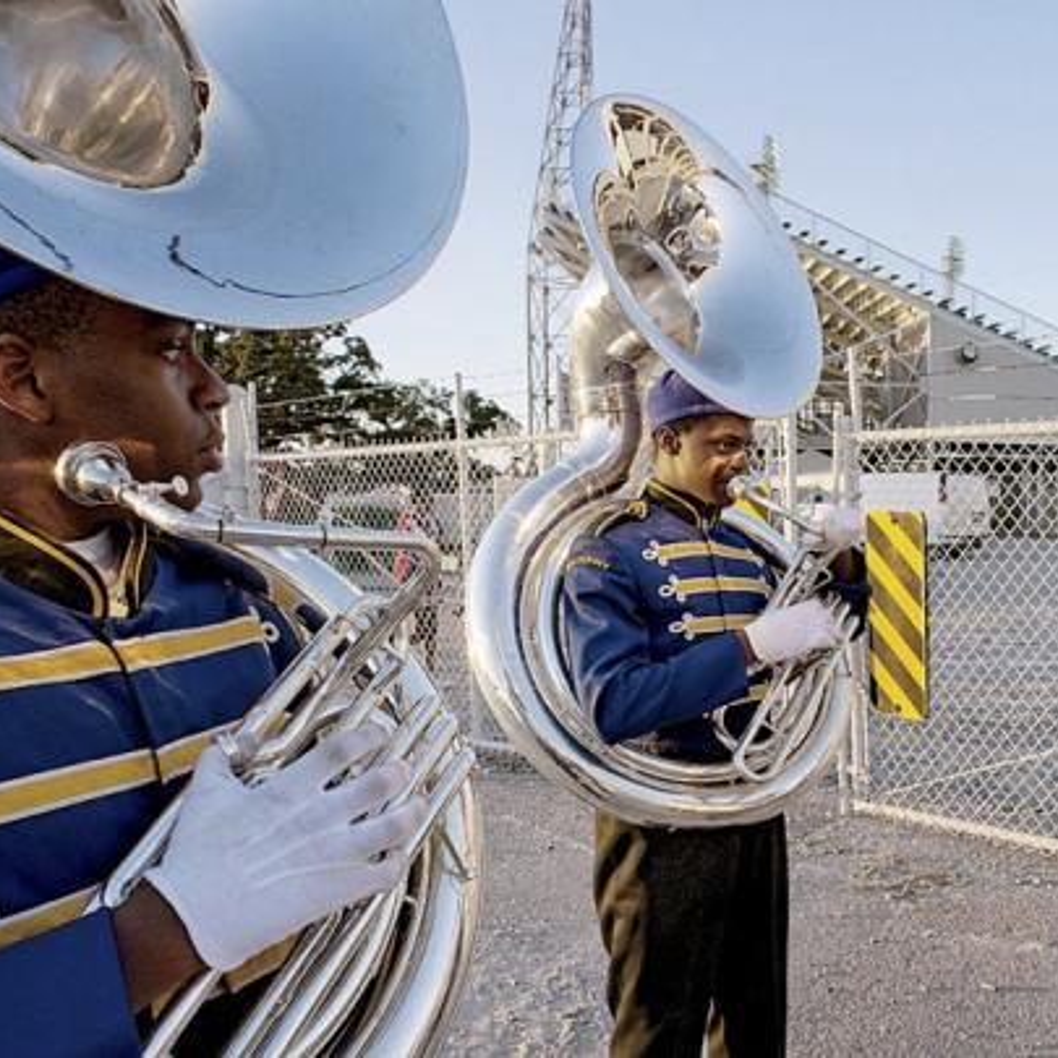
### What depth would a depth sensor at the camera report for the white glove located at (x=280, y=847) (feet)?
Depth: 3.2 ft.

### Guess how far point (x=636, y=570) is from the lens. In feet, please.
Close to 5.8 ft.

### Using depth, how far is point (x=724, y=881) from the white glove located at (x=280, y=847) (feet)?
Roughly 2.8 ft.

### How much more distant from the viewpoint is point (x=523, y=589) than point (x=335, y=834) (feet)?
2.5 ft behind.

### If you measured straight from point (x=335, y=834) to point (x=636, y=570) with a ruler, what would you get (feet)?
Roughly 2.7 ft in a straight line.

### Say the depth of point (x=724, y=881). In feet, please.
Around 5.7 ft.

